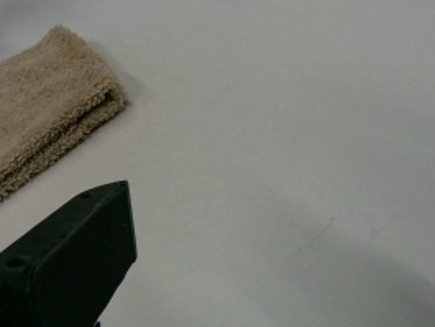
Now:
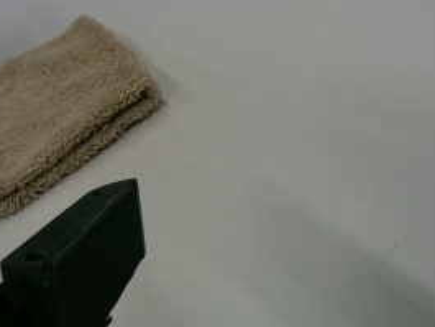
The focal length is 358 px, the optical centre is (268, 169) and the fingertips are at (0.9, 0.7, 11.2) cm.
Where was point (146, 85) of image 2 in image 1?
[109, 87]
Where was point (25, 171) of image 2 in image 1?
out of view
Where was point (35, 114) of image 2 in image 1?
[7, 118]
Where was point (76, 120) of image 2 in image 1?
[43, 122]
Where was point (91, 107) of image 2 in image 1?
[57, 109]
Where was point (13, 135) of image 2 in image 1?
out of view
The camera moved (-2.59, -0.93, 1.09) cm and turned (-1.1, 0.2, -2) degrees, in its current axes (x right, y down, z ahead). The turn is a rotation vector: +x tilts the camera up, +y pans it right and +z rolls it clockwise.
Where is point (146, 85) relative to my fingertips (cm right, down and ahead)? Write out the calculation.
Match in image 1: (109, 87)
Lens distortion: small
Corrected for the turn = (109, 87) rotated by (1.1, -0.2, 2) degrees = (110, 74)
Parallax in x = 110 - 146 = -36 px
Pixels from centre = 110 - 268 = -158 px
Depth = (focal length * move right - pixels from centre * move ahead) / parallax = (358 * (-2.59) - (-158) * 1.09) / (-36) = (-927.22 - (-172.22)) / (-36) = -755 / (-36) = 21.0 cm
Right of the camera = (x - centre x) * depth / focal length = (146 - 268) * 21.0 / 358 = -7.2 cm
Down from the camera = (y - centre y) * depth / focal length = (85 - 169) * 21.0 / 358 = -4.9 cm
From the fingertips = (right, down, depth) - fingertips = (-7.2, -4.9, 21.0) - (0.9, 0.7, 11.2) = (-8.1, -5.6, 9.8) cm
Between the fingers? no
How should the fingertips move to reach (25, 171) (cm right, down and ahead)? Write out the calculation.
Match in image 1: out of view, so can't triangulate
Depth by eye ≈ 19.3 cm
Right of the camera = (x - centre x) * depth / focal length = (25 - 268) * 19.3 / 358 = -13.1 cm
Down from the camera = (y - centre y) * depth / focal length = (171 - 169) * 19.3 / 358 = 0.1 cm
From the fingertips = (right, down, depth) - fingertips = (-13.1, 0.1, 19.3) - (0.9, 0.7, 11.2) = (-14.0, -0.6, 8.1) cm
Between the fingers? no
